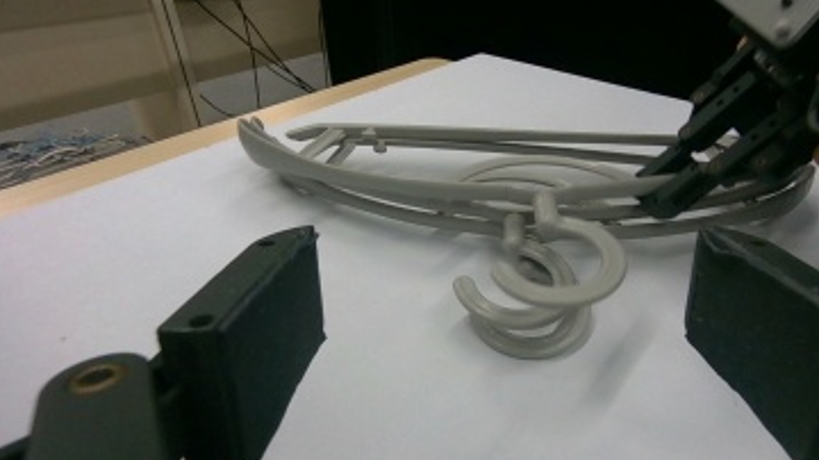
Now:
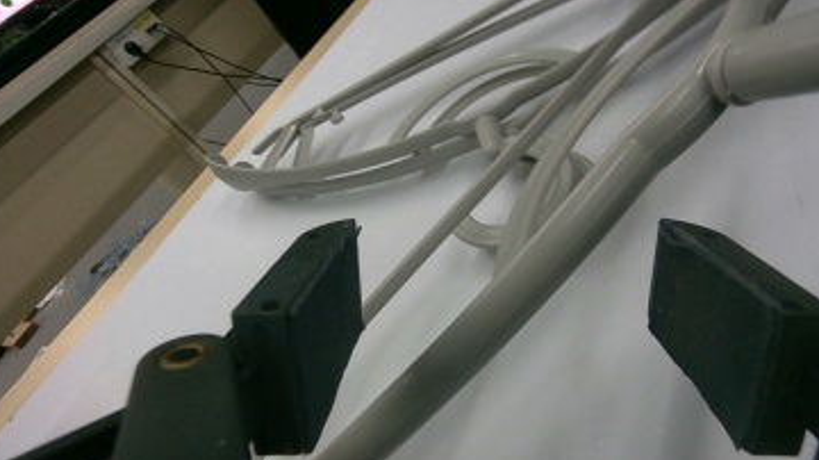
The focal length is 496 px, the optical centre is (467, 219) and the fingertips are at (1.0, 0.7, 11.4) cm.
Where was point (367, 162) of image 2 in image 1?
[393, 193]
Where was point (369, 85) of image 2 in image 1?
[420, 137]
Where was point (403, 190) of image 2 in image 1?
[409, 236]
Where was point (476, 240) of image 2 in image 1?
[470, 304]
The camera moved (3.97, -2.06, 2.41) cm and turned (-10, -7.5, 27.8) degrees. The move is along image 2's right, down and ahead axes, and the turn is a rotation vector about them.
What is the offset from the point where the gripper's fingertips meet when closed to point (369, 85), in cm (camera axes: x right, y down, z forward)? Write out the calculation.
In image 1: (420, 137)
Lens distortion: small
Without the rotation = (420, 137) rotated by (10, 7.5, -27.8) degrees = (427, 66)
Disparity in x = 427 - 369 = 58 px
Pixels from centre = 427 - 467 = -40 px
Depth = (focal length * move right - pixels from centre * move ahead) / disparity = (496 * 3.97 - (-40) * 2.41) / 58 = (1969.12 - (-96.4)) / 58 = 2065.52 / 58 = 35.6 cm
Right of the camera = (x - centre x) * depth / focal length = (369 - 467) * 35.6 / 496 = -7.0 cm
Down from the camera = (y - centre y) * depth / focal length = (85 - 219) * 35.6 / 496 = -9.6 cm
From the fingertips = (right, down, depth) - fingertips = (-7.0, -9.6, 35.6) - (1.0, 0.7, 11.4) = (-8.0, -10.3, 24.2) cm
Would the fingertips close on that exact spot? no
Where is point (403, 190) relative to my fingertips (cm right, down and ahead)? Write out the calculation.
In image 1: (409, 236)
Lens distortion: small
Without the rotation = (409, 236) rotated by (10, 7.5, -27.8) degrees = (466, 162)
Disparity in x = 466 - 403 = 63 px
Pixels from centre = 466 - 467 = -1 px
Depth = (focal length * move right - pixels from centre * move ahead) / disparity = (496 * 3.97 - (-1) * 2.41) / 63 = (1969.12 - (-2.41)) / 63 = 1971.53 / 63 = 31.3 cm
Right of the camera = (x - centre x) * depth / focal length = (403 - 467) * 31.3 / 496 = -4.0 cm
Down from the camera = (y - centre y) * depth / focal length = (190 - 219) * 31.3 / 496 = -1.8 cm
From the fingertips = (right, down, depth) - fingertips = (-4.0, -1.8, 31.3) - (1.0, 0.7, 11.4) = (-5.0, -2.5, 19.9) cm
Would the fingertips close on that exact spot? no
